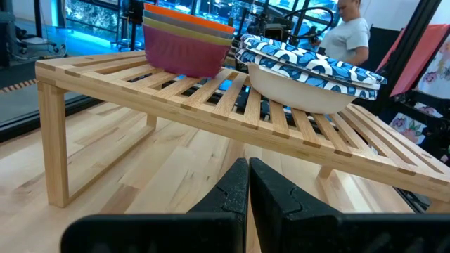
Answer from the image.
Can the hand, opened 0.09 m, get around the red bowl at (x=190, y=57)?
yes
Can you estimate how long the red bowl at (x=190, y=57) is?
Estimated 0.098 m.
Find the distance between the red bowl at (x=190, y=57) and the camera.
Somewhere near 0.273 m.
